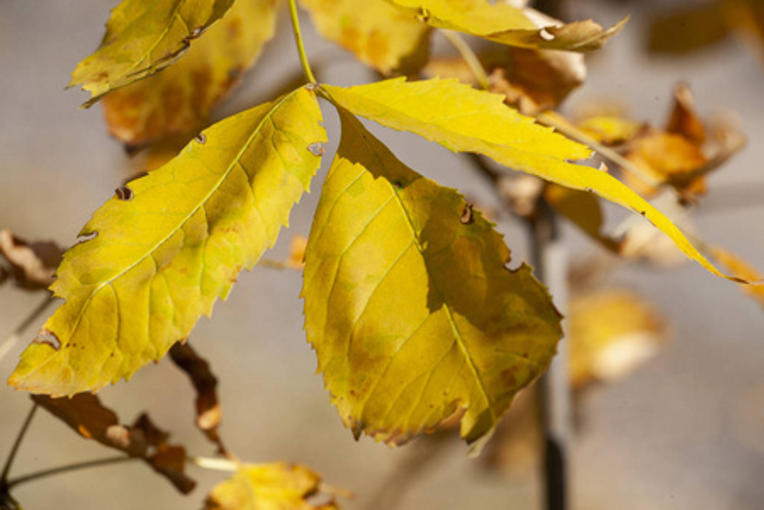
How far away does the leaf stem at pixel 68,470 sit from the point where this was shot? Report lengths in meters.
0.304 meters
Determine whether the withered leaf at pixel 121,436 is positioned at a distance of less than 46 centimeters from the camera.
yes
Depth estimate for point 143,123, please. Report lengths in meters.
0.298 meters
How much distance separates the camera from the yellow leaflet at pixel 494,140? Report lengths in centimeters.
21.3 centimeters
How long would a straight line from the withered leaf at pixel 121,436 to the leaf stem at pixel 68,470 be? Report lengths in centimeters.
5.5 centimeters
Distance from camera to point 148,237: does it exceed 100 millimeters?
yes
